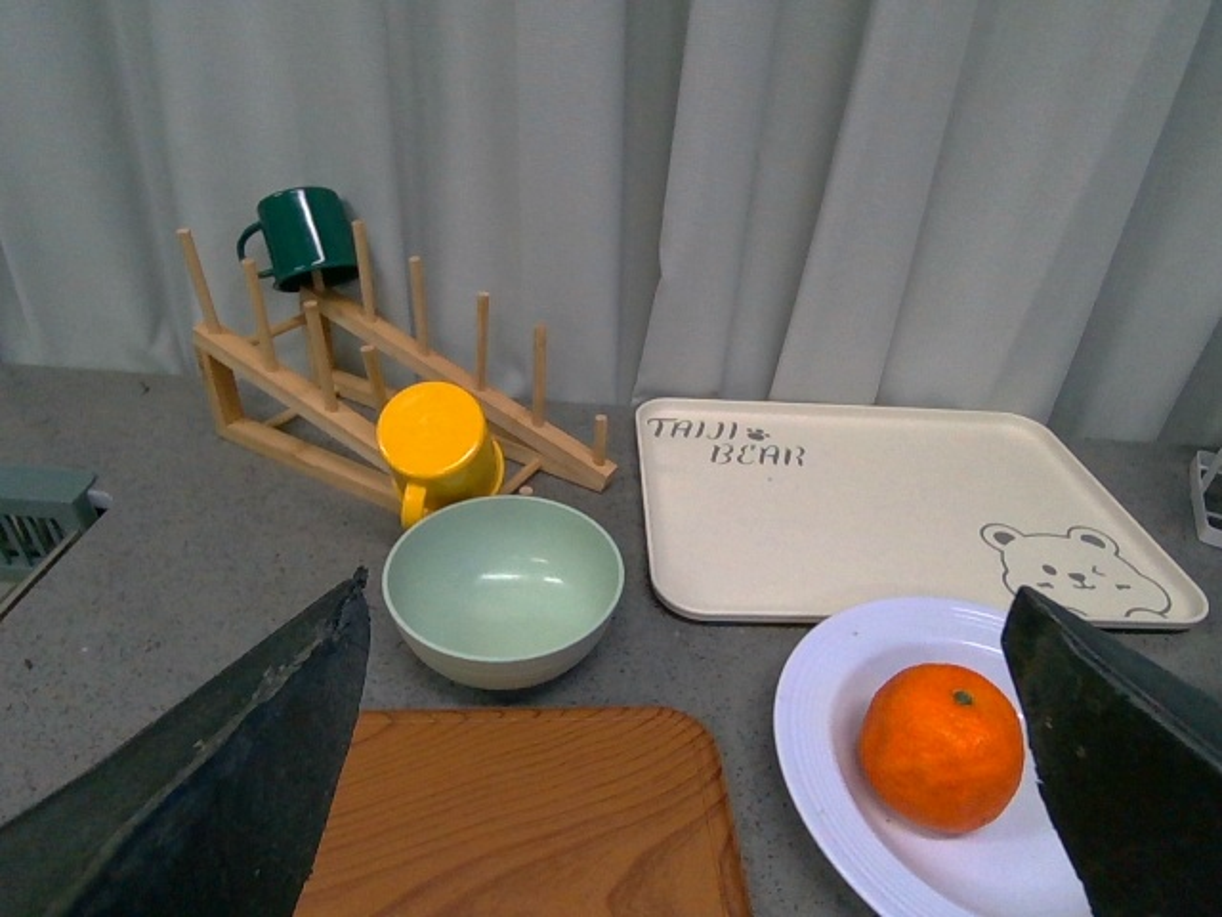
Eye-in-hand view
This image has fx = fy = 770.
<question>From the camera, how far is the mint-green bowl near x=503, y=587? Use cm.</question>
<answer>Depth: 49.0 centimetres.</answer>
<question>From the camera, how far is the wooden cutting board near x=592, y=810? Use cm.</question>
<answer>Depth: 36.8 centimetres.</answer>
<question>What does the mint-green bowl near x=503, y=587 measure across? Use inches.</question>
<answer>I'd say 5.2 inches.</answer>
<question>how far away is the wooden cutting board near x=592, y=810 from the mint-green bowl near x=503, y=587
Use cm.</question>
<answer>Looks like 16.3 centimetres.</answer>
